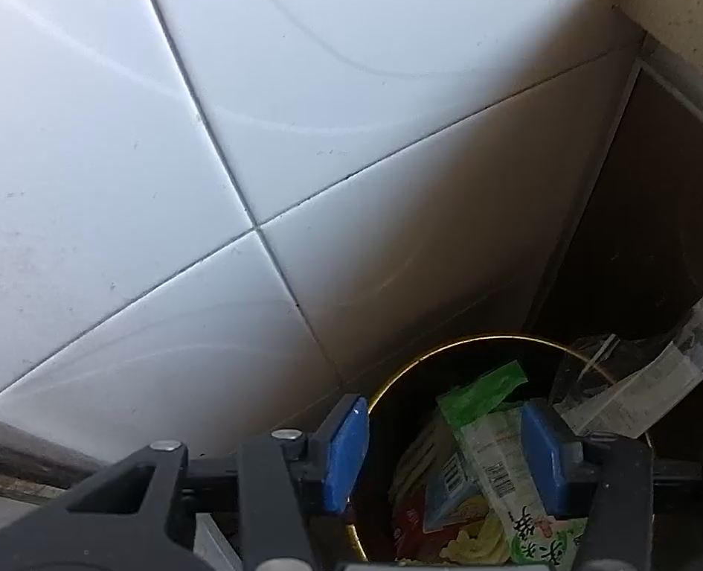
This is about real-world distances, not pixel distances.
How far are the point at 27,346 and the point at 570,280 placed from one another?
431 millimetres

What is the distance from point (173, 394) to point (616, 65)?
0.320m

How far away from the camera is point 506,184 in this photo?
1.054ft

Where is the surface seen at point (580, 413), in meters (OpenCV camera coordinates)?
(0.167, 0.096, 0.375)

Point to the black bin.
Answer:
[378,508]

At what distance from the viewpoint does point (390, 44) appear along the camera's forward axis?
0.639 ft

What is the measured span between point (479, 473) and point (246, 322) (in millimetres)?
215

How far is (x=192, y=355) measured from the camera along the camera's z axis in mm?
290

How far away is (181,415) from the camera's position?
335 mm

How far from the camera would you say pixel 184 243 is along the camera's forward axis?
0.224 metres

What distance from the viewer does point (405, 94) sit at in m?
0.221

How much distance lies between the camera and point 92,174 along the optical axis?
0.173 metres

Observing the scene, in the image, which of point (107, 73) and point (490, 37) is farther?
point (490, 37)

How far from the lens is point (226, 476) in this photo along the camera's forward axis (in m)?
0.096

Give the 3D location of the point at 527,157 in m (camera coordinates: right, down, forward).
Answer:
(0.102, -0.076, 0.307)

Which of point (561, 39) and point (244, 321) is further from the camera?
point (244, 321)

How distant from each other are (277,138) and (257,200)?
0.106 feet

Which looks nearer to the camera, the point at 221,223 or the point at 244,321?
the point at 221,223
